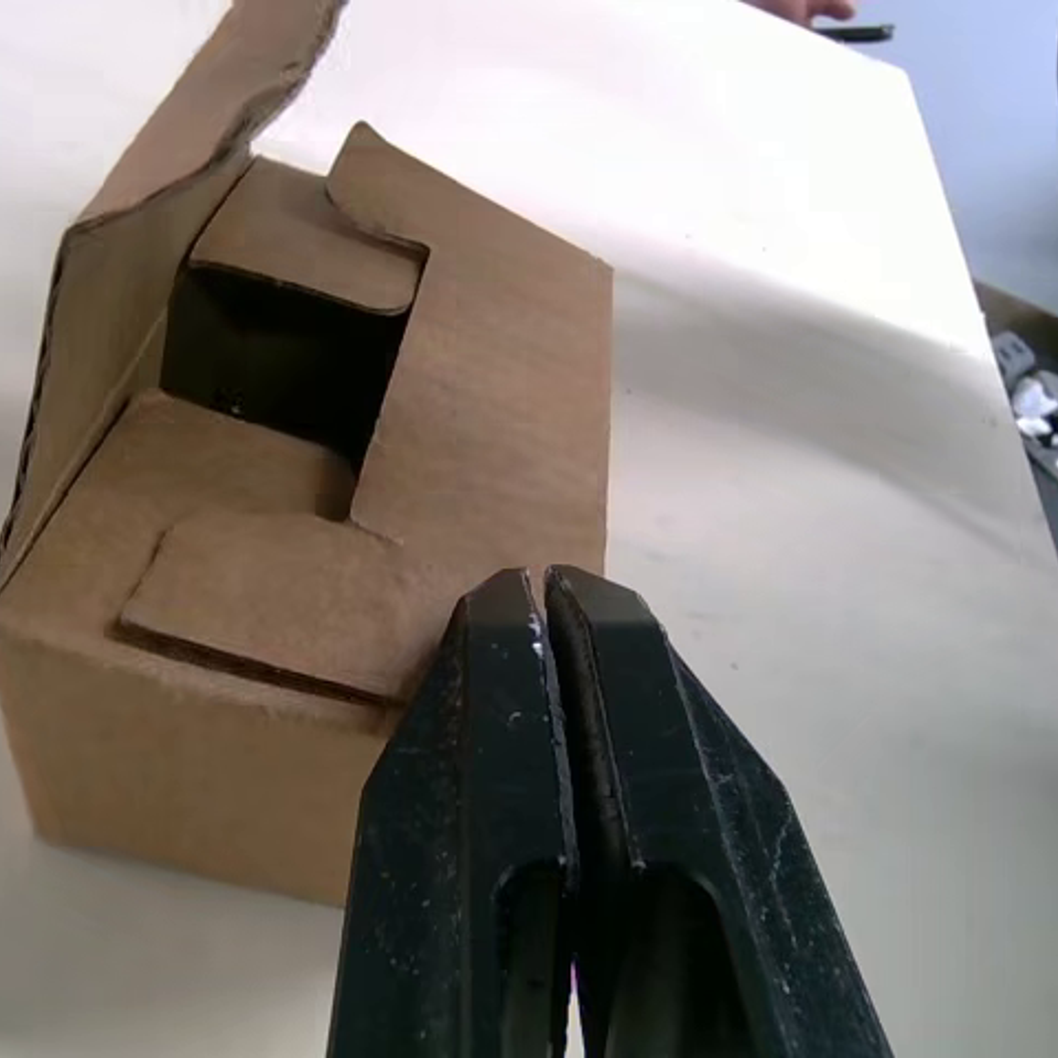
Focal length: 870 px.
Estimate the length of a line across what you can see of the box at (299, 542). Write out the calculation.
Actual size ≈ 12.0 cm
Edge pixels: (225, 878), (388, 146)
Size in pixels = √((388 - 225)² + (878 - 146)²) = 750 px
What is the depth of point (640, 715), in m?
0.066
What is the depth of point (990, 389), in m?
0.311
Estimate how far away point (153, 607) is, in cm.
8.9
